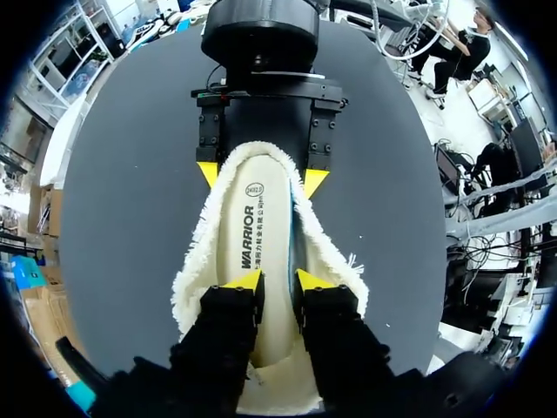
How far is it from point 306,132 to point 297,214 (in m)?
0.110

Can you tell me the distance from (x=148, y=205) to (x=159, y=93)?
184 millimetres

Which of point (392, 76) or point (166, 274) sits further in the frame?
point (392, 76)

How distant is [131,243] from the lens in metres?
0.161

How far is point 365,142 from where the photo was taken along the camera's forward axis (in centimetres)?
19.9

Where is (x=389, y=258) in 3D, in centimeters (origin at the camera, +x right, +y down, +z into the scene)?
(12.1, 6.0, 17.3)

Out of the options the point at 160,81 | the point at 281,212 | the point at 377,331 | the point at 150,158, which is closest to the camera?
the point at 281,212

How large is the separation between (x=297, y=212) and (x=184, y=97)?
0.743 feet

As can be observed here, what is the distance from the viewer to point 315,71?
0.725ft

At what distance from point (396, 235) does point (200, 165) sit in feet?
0.711

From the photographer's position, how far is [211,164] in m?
0.149

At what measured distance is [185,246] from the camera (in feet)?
0.543

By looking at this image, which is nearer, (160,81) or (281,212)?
(281,212)

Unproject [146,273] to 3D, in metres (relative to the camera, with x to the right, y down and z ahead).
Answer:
(-0.150, 0.077, 0.156)

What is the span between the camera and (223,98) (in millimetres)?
132

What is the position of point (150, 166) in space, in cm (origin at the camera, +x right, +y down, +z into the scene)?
(-15.7, -4.6, 18.0)

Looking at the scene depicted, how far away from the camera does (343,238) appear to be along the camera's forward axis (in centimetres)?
17.5

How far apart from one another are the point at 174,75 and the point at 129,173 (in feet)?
0.599

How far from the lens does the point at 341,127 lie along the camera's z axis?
0.201m

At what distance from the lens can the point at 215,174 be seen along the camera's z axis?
15.3cm

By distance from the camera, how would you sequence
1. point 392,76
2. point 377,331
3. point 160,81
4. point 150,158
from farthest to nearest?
point 392,76 → point 160,81 → point 150,158 → point 377,331

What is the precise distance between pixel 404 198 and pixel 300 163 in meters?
0.134

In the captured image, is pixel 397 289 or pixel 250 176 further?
pixel 397 289
